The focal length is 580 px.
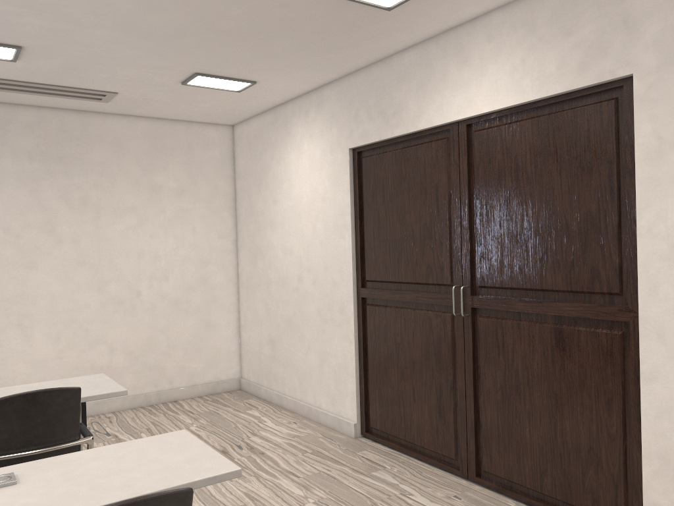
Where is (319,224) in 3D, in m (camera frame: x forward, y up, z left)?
(5.10, 0.25, 0.15)

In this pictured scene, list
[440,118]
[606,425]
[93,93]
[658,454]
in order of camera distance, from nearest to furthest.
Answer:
[658,454] < [606,425] < [440,118] < [93,93]

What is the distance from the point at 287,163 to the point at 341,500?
10.1ft

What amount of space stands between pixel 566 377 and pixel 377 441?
1851 millimetres

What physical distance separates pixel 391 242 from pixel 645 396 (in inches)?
81.0

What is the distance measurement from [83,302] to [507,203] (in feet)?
13.5

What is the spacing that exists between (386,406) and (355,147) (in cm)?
204

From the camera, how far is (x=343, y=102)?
475 cm

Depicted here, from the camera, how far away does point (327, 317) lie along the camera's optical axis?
5043 mm

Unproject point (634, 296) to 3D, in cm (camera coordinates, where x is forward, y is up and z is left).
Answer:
(286, -21, -146)

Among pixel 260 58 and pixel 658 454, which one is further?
pixel 260 58

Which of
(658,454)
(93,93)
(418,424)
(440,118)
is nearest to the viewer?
(658,454)

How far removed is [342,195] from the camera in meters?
4.80

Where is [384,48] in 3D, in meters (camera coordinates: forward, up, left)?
(4.08, 1.43, -0.33)

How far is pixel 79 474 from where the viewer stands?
6.75 ft

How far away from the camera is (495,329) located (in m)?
3.59

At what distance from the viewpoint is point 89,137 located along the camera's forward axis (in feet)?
18.5

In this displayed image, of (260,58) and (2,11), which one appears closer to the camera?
(2,11)

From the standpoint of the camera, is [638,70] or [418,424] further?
[418,424]

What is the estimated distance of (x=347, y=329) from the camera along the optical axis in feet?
15.8

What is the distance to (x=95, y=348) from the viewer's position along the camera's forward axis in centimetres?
565

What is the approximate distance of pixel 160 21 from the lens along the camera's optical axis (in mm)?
3481

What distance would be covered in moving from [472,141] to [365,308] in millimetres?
1635
